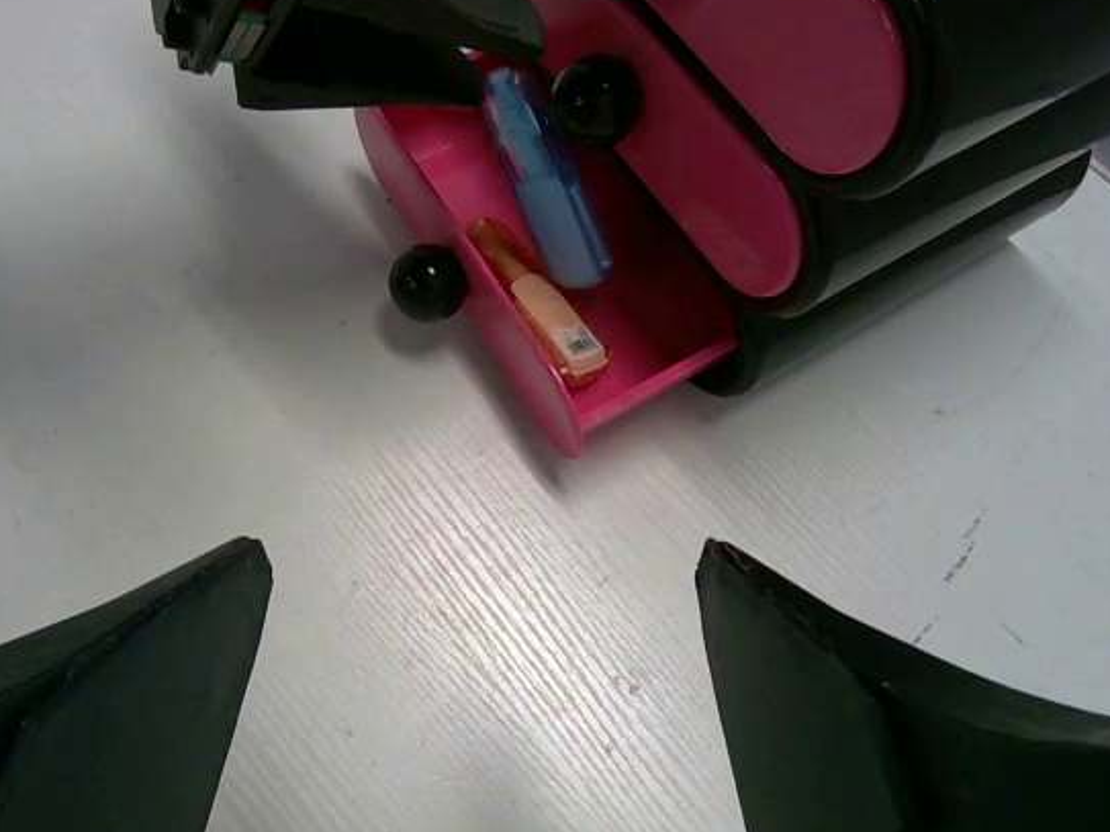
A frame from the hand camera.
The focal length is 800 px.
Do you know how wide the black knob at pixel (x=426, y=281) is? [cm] 2.8 centimetres
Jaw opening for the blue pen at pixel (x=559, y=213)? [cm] 2.3 centimetres
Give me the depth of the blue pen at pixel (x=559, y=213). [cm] 29.9 centimetres
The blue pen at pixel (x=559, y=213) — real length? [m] 0.085 metres
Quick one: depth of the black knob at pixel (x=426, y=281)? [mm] 300 millimetres
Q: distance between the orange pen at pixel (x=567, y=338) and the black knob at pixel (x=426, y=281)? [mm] 58 millimetres
